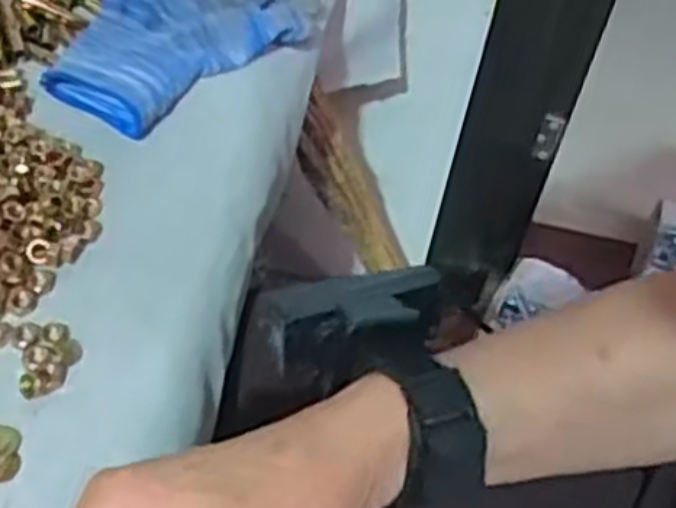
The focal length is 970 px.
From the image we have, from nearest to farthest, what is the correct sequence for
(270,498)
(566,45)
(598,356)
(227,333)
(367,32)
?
(270,498), (598,356), (227,333), (367,32), (566,45)

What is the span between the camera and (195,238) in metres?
0.512

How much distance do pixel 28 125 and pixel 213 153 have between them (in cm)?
10.7

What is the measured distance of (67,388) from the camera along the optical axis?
0.441 m

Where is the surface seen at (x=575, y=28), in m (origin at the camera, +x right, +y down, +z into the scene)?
(0.247, -0.236, 1.020)

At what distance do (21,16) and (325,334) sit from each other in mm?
343

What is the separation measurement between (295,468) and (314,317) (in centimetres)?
7.2

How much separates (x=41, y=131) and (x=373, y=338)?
0.275m

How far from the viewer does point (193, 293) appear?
0.493 meters

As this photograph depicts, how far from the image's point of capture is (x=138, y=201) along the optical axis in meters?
0.521

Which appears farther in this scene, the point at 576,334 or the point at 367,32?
the point at 367,32

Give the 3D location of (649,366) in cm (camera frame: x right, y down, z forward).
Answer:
(11.5, 4.1, 37.0)

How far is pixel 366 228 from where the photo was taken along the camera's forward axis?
845 mm

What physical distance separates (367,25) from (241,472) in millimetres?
526

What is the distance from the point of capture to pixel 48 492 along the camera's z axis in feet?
1.342

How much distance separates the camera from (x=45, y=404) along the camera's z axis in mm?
435

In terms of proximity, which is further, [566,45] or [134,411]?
[566,45]

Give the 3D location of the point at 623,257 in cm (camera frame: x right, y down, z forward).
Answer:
(35.3, 0.4, 123.0)

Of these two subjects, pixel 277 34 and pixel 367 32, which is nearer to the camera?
pixel 277 34

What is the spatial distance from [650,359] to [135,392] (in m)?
0.225

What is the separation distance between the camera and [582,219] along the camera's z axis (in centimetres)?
121.7

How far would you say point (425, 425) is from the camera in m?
0.333

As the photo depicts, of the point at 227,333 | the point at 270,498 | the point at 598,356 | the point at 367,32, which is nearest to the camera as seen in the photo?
the point at 270,498
